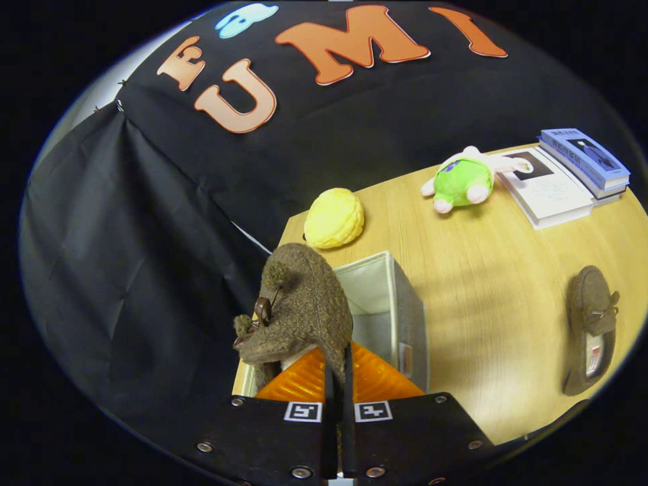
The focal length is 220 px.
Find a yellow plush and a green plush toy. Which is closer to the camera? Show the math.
Yellow plush: at (335, 218), depth ≈ 49.6 cm
Green plush toy: at (460, 184), depth ≈ 35.4 cm
Compare the depths: 35.4 < 49.6
Closer to the camera: green plush toy
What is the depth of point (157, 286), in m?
0.635
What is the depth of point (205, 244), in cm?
82.7
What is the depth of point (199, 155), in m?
0.706
